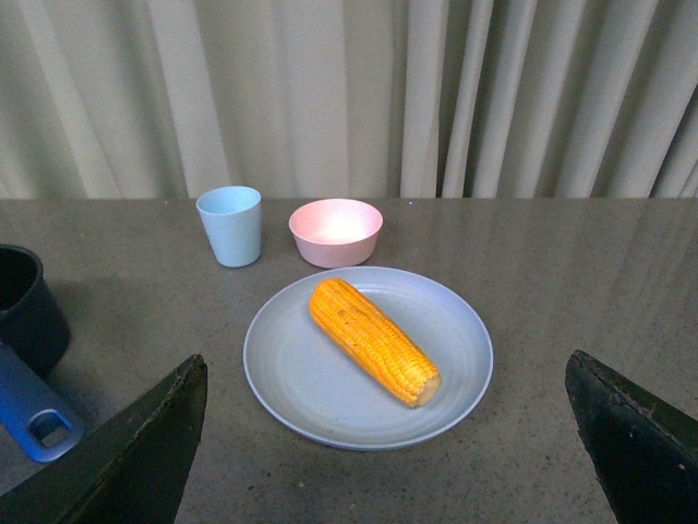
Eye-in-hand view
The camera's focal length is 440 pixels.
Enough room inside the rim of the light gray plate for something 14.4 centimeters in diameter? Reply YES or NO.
YES
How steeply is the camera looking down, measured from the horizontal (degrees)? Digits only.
33
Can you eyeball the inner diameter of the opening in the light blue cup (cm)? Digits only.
7.0
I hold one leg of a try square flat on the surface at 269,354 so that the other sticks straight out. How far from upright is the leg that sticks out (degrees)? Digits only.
33
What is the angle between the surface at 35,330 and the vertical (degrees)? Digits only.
6
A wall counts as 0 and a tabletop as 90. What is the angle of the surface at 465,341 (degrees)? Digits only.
51
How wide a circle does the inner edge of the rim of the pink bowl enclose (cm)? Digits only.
10.9
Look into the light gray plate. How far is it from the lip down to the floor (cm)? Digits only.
2.4
